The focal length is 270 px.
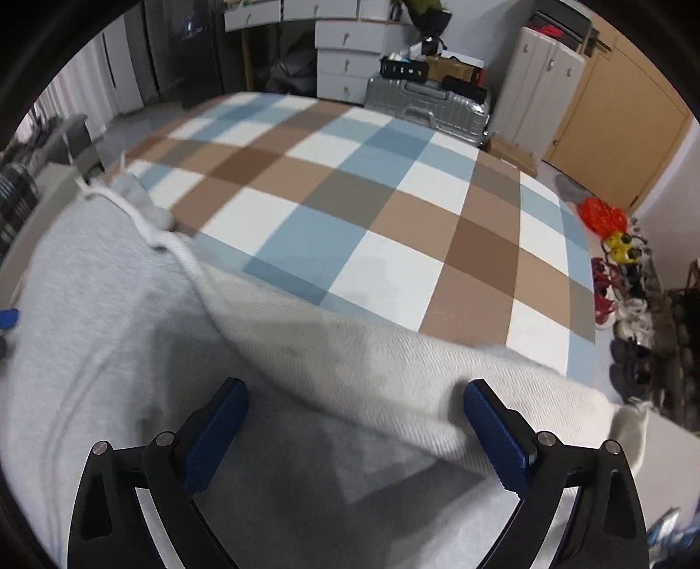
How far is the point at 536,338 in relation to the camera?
16.2cm

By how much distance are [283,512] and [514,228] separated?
267 mm

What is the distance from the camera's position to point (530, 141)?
31.60 inches

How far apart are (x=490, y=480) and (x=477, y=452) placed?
0.020 m

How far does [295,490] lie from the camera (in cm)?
9.7

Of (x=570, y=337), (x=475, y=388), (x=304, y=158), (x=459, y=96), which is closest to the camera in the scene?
(x=475, y=388)

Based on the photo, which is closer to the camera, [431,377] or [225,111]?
[431,377]

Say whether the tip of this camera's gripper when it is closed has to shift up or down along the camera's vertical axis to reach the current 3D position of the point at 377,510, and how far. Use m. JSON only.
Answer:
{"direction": "down", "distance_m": 0.057}

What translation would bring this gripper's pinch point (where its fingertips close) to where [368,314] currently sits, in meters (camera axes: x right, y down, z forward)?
(0.006, -0.030, 0.032)

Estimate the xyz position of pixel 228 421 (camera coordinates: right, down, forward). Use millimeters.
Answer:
(-50, 46, 90)

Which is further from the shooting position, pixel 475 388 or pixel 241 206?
pixel 241 206

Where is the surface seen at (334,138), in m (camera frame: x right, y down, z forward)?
(-0.023, -0.171, 0.247)

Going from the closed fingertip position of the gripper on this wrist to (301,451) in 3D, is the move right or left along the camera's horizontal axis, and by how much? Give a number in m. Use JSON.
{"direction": "left", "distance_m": 0.026}

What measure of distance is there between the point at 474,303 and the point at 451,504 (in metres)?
0.125

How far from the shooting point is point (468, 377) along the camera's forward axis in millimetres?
117

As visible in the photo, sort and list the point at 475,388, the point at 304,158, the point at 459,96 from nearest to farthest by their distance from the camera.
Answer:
the point at 475,388 < the point at 304,158 < the point at 459,96

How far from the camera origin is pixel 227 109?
0.950 feet

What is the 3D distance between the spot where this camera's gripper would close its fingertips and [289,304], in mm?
50

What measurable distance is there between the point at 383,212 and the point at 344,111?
19.8 cm

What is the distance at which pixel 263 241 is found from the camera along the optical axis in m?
0.179

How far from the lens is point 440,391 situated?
11.4cm

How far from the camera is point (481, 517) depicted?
9.1 cm

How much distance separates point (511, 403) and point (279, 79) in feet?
5.520

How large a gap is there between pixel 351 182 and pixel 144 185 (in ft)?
0.768

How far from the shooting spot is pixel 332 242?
183 millimetres

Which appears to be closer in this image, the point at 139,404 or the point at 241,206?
the point at 139,404

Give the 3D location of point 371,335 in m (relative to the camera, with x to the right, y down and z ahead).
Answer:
(0.007, 0.015, 0.126)
